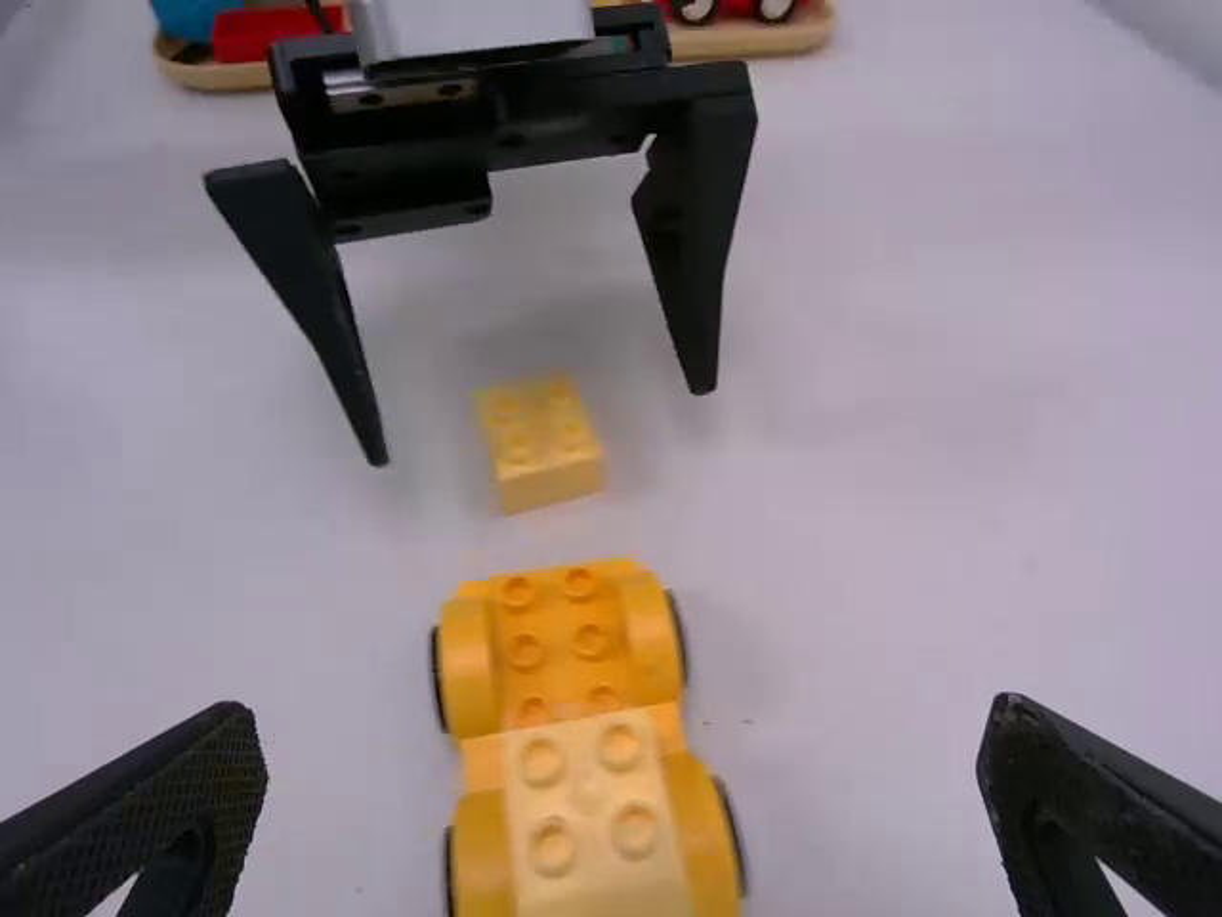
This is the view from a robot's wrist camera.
Q: Before I do anything, I need to know how wide the paler yellow block at (537, 425) is. Measure in cm.
A: Approximately 3.3 centimetres.
Q: Depth to the paler yellow block at (537, 425), please. Measure in cm.
A: Approximately 23.6 centimetres.
